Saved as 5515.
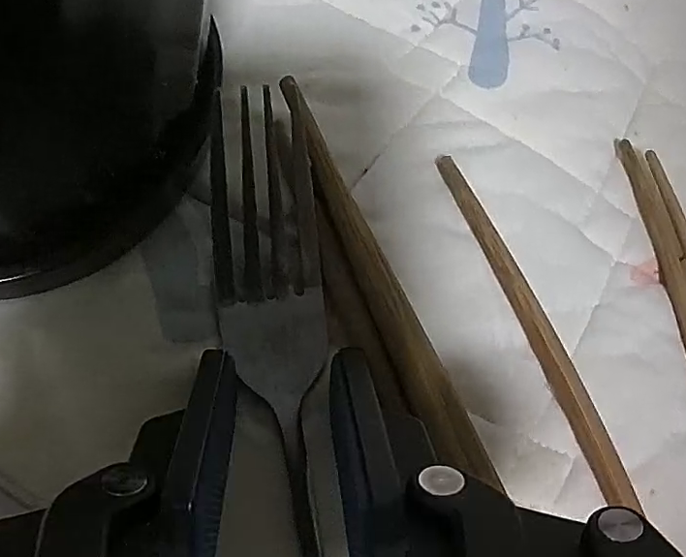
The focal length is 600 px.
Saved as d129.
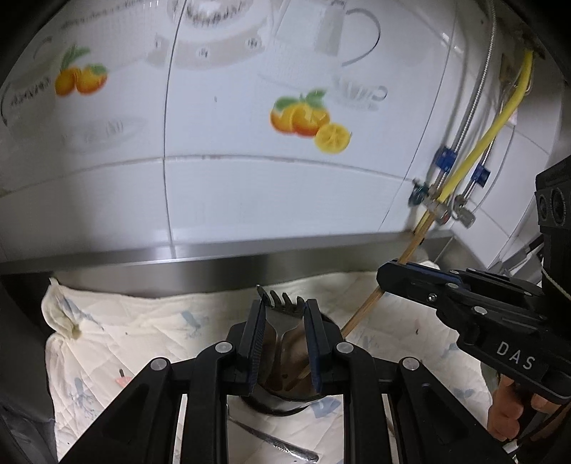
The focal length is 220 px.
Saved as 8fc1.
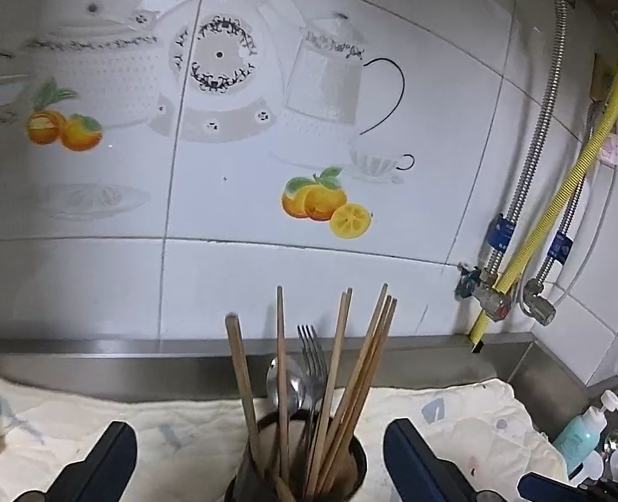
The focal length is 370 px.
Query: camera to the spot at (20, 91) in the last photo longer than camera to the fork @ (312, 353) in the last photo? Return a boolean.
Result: false
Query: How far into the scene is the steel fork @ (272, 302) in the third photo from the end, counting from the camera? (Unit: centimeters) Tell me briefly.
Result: 13.7 cm or so.
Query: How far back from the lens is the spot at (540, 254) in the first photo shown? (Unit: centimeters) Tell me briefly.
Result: 16.1 cm from the camera.
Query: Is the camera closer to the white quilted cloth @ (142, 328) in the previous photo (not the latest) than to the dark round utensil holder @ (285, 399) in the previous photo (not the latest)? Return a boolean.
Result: false
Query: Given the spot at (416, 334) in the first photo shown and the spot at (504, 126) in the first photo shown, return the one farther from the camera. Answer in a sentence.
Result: The farther one is the spot at (504, 126) in the first photo shown.
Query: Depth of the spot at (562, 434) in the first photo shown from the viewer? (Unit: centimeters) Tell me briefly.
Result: 14.5 cm from the camera.
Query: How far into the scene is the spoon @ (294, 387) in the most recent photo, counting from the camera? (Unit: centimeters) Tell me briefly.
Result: Depth: 32.4 cm.
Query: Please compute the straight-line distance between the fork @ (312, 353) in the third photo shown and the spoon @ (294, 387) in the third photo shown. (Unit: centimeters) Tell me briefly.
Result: Looks like 3.5 cm.
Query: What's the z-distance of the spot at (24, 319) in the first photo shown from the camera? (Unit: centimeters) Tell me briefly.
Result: 12.1 cm.
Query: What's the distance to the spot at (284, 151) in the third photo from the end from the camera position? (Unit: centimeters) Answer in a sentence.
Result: It's about 15.2 cm away.
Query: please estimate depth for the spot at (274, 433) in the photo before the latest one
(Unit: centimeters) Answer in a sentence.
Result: It's roughly 19.8 cm from the lens.
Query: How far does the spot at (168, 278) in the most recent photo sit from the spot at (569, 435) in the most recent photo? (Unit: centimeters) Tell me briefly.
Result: Estimated: 63.6 cm.
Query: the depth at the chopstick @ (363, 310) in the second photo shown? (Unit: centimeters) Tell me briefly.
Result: 14.5 cm or so.
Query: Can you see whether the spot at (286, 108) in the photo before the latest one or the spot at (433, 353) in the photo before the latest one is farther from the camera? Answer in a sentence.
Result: It's the spot at (433, 353) in the photo before the latest one.
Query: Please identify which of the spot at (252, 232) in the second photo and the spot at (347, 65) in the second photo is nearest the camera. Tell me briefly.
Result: The spot at (347, 65) in the second photo.
